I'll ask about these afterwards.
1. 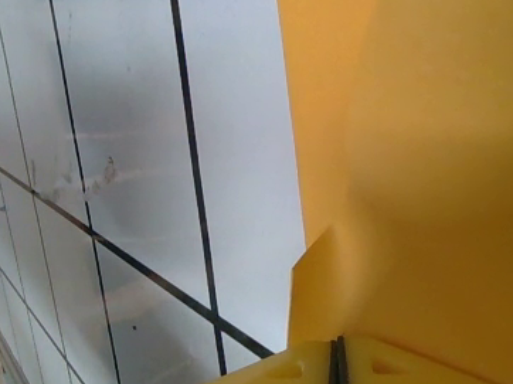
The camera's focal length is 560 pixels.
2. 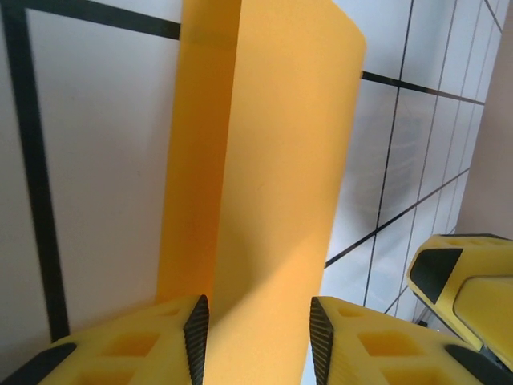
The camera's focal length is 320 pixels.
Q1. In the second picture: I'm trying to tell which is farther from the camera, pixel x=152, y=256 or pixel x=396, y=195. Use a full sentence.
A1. Looking at pixel x=152, y=256 and pixel x=396, y=195, the one further back is pixel x=396, y=195.

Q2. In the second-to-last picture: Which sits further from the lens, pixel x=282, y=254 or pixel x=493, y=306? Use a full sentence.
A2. Between pixel x=282, y=254 and pixel x=493, y=306, the one that lies farther from the camera is pixel x=282, y=254.

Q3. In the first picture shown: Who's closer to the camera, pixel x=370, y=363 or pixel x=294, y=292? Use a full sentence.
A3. Comparing how far pixel x=370, y=363 and pixel x=294, y=292 are from the camera, the nearer is pixel x=370, y=363.

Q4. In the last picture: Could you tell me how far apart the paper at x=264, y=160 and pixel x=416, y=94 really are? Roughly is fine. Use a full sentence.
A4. The Euclidean distance from the paper at x=264, y=160 to pixel x=416, y=94 measures 180 mm.

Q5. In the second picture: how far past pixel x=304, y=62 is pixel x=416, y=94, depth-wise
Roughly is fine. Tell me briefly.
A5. Depth-wise, pixel x=416, y=94 exceeds pixel x=304, y=62 by 118 mm.

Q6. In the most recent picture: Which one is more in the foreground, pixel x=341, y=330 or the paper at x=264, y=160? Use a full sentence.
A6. Comparing pixel x=341, y=330 and the paper at x=264, y=160, the smaller distance from the camera belongs to pixel x=341, y=330.

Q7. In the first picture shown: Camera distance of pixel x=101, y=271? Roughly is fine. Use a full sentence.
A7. Relative to the camera, pixel x=101, y=271 sits at a depth of 232 mm.

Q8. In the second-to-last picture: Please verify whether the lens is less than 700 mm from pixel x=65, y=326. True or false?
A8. true

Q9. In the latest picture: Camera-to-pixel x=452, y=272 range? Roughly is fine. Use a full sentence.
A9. The estimated depth of pixel x=452, y=272 from the camera is 147 mm.

